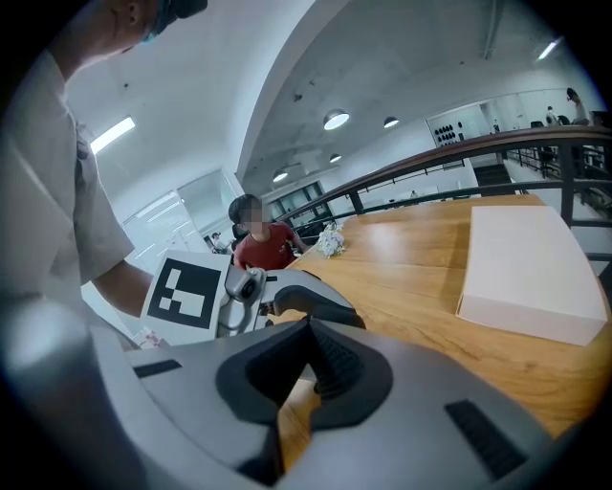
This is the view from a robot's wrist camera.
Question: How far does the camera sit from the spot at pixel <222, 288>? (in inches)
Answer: 4.3 inches

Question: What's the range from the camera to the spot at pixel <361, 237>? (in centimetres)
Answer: 58.4 centimetres

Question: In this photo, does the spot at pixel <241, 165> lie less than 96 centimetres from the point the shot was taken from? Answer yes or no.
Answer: no

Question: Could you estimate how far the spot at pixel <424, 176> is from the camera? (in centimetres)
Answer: 366.8 centimetres

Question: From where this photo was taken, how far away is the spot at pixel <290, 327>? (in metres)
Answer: 0.093 metres

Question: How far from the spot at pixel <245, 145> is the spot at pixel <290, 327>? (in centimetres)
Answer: 229.0 centimetres

